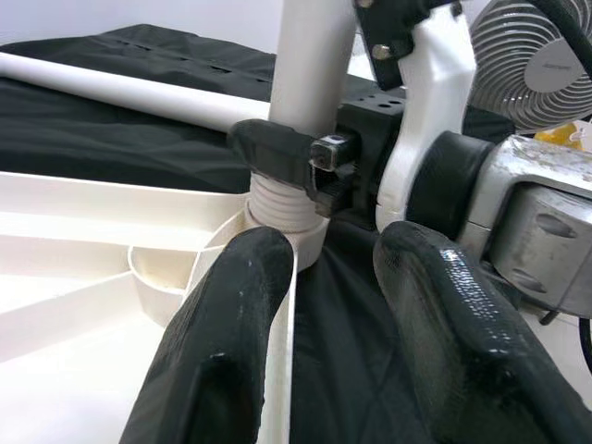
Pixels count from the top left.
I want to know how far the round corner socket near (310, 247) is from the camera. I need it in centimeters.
25.0cm

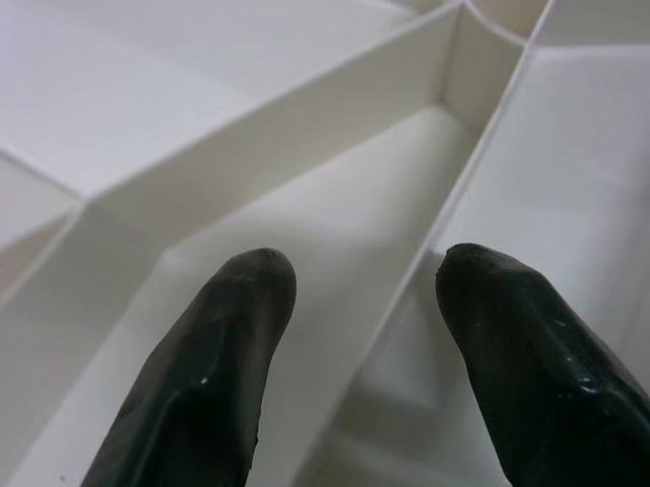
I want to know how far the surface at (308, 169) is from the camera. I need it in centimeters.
13.7cm

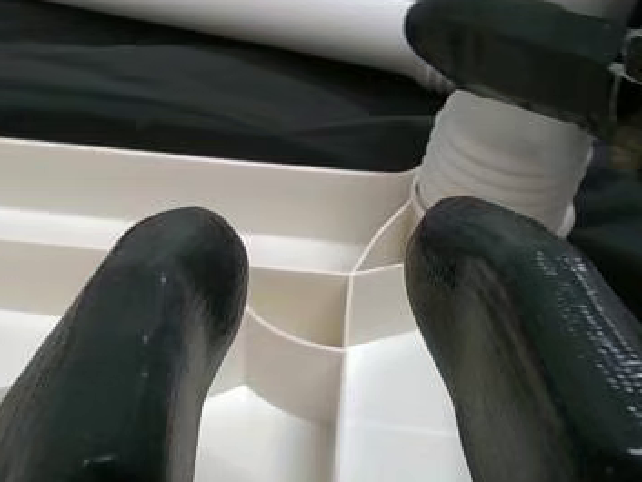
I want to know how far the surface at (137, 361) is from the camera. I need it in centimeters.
6.3cm

